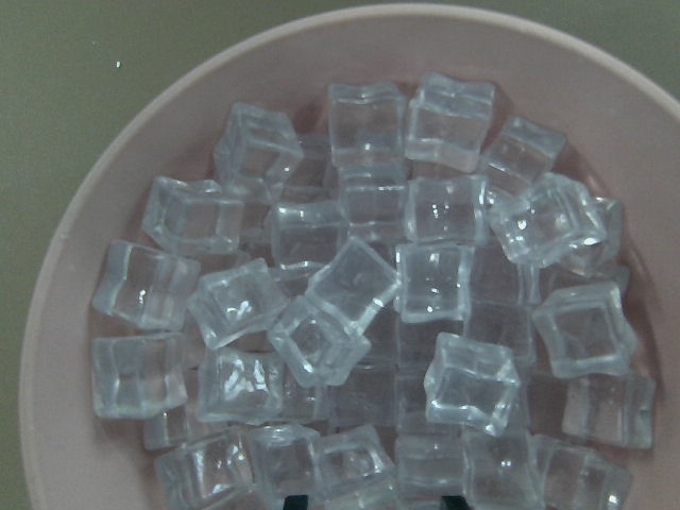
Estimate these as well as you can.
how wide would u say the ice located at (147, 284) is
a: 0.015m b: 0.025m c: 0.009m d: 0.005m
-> b
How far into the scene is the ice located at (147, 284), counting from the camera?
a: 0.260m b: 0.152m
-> b
